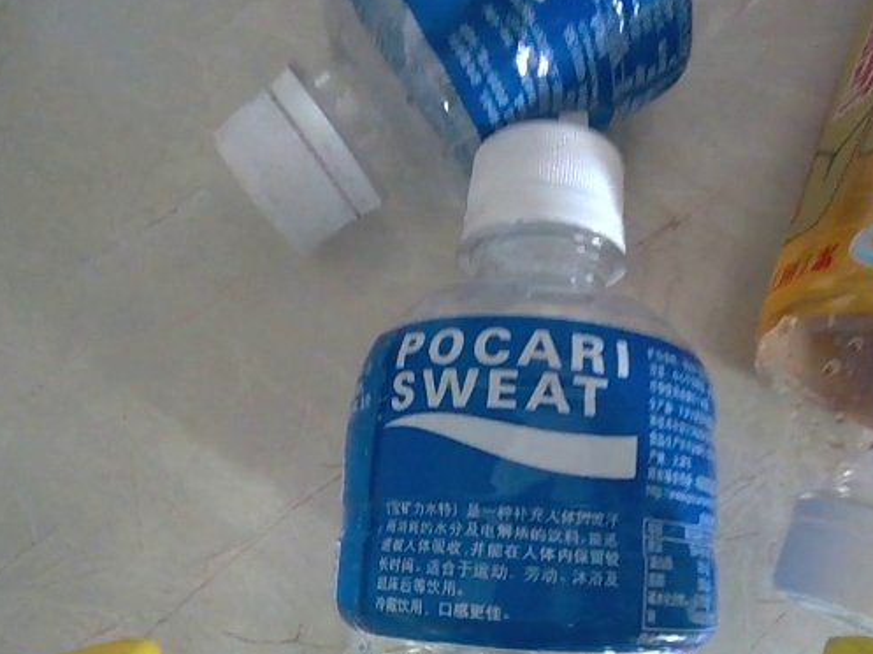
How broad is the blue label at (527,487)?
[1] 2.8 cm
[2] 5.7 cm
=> [2] 5.7 cm
